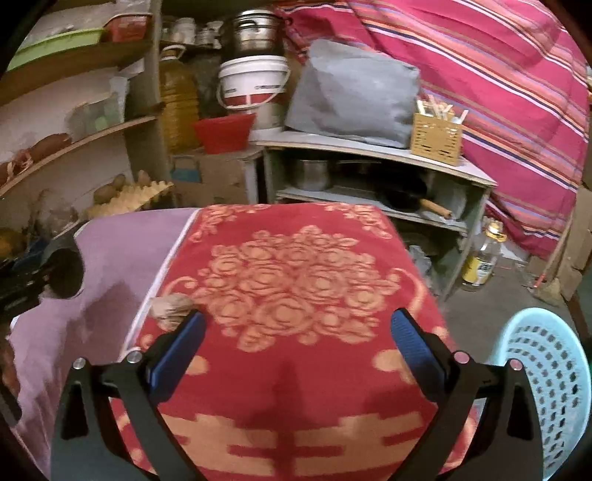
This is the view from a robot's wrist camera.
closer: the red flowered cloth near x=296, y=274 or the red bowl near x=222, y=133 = red flowered cloth
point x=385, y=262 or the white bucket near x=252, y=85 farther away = white bucket near x=252, y=85
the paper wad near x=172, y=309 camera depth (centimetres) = 18.1
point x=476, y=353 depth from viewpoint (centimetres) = 58.1
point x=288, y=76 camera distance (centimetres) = 78.4
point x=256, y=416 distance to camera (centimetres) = 13.8
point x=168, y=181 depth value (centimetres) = 73.1
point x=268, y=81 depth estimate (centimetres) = 73.1
